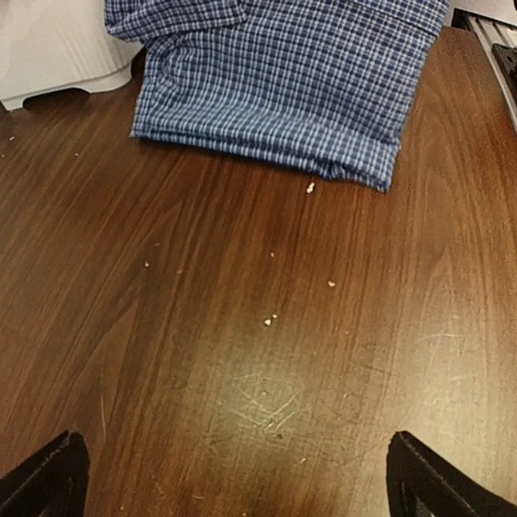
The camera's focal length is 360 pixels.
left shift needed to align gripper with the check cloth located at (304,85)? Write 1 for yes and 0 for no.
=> 0
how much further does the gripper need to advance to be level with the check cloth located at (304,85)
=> ~20.6 cm
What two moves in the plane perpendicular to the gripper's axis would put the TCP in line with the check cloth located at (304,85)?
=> 4.8 cm right, then 11.0 cm up
